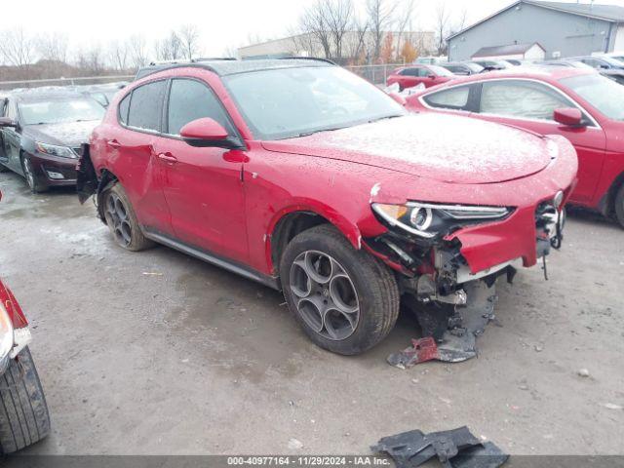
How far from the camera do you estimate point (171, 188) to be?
4211mm

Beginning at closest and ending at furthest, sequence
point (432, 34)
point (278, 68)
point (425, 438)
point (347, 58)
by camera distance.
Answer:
point (425, 438), point (278, 68), point (347, 58), point (432, 34)

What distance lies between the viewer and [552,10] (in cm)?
3788

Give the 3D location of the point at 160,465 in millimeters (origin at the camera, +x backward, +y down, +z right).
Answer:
(-2496, 1143, -748)

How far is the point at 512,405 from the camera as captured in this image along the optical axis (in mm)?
2725

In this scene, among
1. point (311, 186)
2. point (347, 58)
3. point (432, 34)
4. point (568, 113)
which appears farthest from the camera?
point (432, 34)

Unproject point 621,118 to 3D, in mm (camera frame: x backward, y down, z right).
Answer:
(-5238, -1197, 3207)

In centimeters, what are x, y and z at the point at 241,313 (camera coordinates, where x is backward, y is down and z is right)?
(-394, 62, -55)

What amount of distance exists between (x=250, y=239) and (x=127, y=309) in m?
1.37

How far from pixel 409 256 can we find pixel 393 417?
86 cm

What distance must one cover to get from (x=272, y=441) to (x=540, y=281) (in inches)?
104

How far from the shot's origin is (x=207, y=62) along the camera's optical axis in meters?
4.13

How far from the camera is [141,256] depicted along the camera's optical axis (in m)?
5.31

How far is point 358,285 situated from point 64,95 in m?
9.18

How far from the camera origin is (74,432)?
2.79 meters

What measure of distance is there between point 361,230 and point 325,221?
518mm

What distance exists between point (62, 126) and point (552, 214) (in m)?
8.41

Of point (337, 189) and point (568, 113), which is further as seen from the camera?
point (568, 113)

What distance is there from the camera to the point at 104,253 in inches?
217

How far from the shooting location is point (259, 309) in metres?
3.97

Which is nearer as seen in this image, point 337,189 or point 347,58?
point 337,189

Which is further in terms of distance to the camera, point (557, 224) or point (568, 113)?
point (568, 113)

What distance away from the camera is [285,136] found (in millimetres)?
3479
